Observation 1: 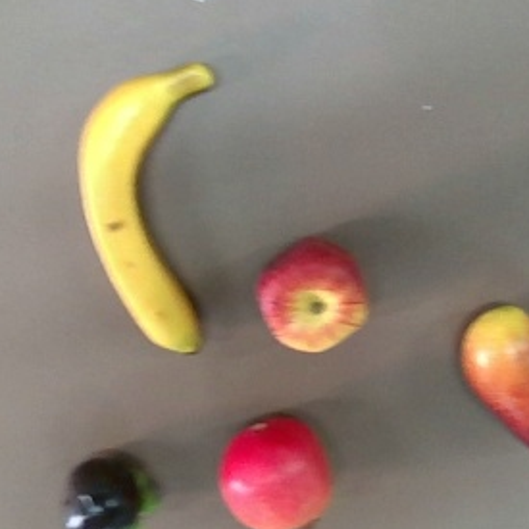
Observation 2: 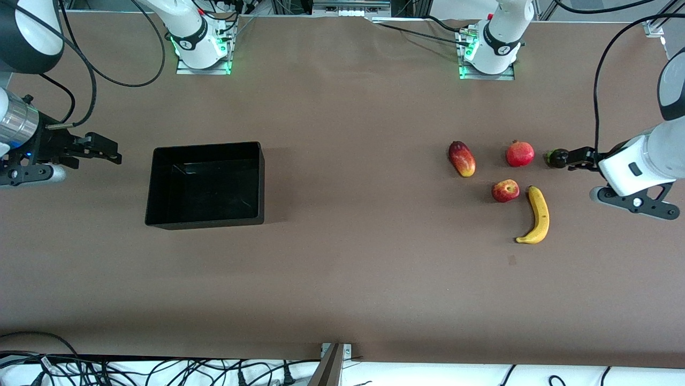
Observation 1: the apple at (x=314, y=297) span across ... 6.6cm.
